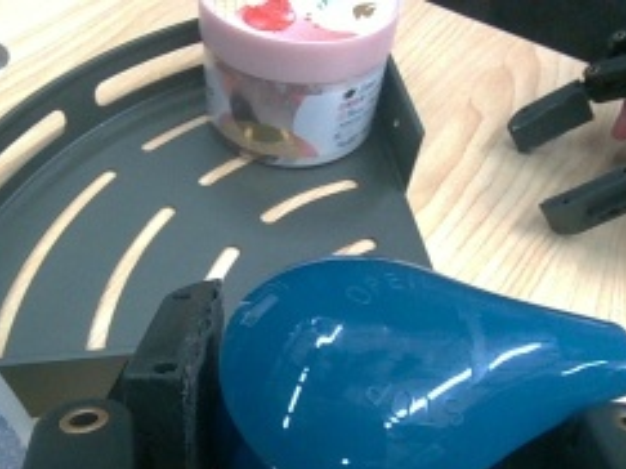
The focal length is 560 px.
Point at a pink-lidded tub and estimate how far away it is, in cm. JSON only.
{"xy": [297, 52], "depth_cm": 23.8}
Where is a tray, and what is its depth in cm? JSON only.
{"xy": [106, 225], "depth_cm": 26.6}
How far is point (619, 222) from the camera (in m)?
0.287
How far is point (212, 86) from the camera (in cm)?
27.8
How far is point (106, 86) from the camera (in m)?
0.302
